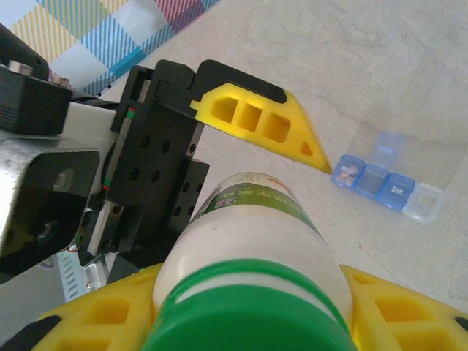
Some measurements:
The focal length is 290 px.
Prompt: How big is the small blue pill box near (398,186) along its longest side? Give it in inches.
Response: 1.6 inches

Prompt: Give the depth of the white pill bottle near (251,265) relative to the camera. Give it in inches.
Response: 2.3 inches

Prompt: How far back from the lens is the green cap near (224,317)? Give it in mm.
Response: 47 millimetres

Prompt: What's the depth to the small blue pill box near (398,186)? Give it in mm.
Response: 322 millimetres

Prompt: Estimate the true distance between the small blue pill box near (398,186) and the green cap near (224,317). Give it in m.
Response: 0.334 metres

